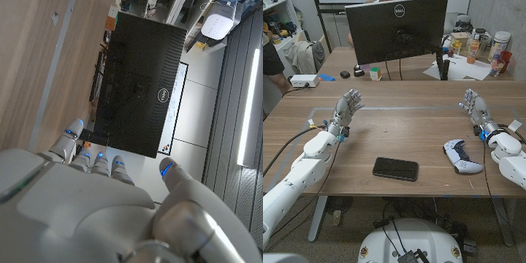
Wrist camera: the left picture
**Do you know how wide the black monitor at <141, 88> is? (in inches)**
13.8

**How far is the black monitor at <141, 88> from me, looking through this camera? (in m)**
0.810

